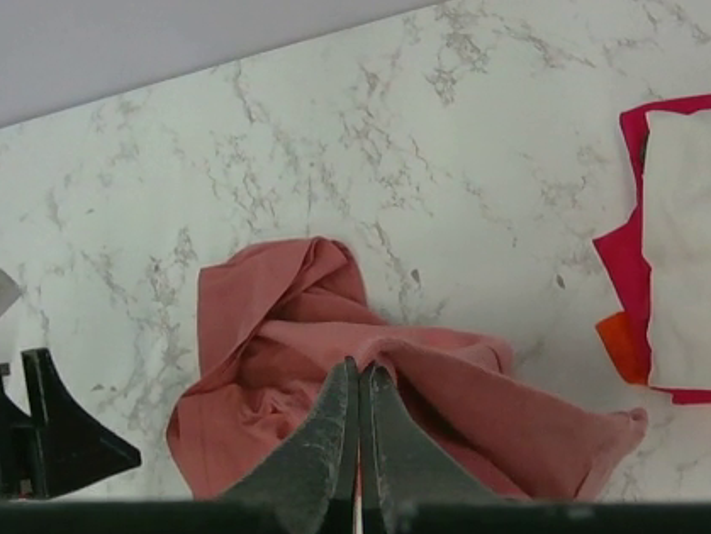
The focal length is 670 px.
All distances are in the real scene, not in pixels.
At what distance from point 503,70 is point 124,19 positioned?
427 millimetres

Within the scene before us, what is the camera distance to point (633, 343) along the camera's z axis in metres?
0.501

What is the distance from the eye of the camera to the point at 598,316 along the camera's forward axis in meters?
0.532

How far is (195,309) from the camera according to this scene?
0.676 metres

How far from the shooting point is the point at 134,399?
674mm

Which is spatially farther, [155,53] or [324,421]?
[155,53]

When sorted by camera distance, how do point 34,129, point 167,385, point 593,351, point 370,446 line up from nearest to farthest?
point 370,446 → point 593,351 → point 167,385 → point 34,129

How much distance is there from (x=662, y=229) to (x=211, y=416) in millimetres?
391

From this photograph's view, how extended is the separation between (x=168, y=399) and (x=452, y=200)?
1.112ft

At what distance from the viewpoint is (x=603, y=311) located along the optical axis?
1.744 ft

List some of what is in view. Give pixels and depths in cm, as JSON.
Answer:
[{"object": "cloth", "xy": [289, 338], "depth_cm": 56.5}]

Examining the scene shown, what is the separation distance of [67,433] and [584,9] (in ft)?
1.952

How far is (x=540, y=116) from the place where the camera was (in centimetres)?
62.4

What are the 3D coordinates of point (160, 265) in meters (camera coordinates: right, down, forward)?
(-0.213, -0.001, 0.730)

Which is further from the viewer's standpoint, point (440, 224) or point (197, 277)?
point (197, 277)

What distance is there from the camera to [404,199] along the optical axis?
64.5cm

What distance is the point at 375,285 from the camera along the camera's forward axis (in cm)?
62.0

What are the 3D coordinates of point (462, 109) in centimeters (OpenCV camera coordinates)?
(10.6, -15.6, 66.1)
